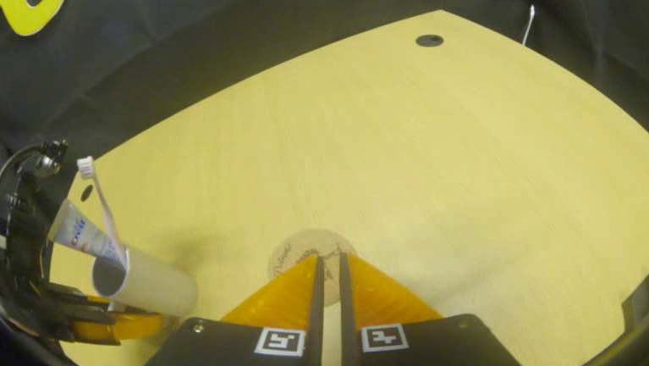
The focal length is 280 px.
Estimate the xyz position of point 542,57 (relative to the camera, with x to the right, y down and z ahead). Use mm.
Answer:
(380, -232, 322)

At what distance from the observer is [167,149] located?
1.596 ft

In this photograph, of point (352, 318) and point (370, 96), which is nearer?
point (352, 318)

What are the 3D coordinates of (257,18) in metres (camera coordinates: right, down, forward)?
(-0.133, -0.373, 0.459)

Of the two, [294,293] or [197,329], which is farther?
[294,293]

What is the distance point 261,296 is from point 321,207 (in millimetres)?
184

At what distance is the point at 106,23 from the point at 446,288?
2.486 feet

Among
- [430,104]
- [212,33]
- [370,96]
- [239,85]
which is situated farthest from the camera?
[239,85]

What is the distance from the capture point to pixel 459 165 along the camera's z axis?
0.27 m

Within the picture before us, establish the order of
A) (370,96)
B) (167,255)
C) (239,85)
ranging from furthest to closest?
(239,85), (370,96), (167,255)

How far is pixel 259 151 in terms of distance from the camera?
38.1 cm

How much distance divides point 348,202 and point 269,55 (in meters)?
0.45

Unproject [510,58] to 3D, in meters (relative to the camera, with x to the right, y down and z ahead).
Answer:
(0.314, -0.225, 0.345)

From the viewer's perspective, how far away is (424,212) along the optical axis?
252mm

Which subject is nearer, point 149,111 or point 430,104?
point 430,104

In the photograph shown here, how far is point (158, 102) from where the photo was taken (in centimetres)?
57.0

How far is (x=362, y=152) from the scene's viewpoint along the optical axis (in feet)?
1.06

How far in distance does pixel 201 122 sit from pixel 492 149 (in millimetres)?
505

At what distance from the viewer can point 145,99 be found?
55.3 centimetres

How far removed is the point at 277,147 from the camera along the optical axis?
0.37 meters

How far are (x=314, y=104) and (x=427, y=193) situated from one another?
243 millimetres

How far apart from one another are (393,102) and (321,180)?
6.56 inches

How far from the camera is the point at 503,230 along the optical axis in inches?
8.42
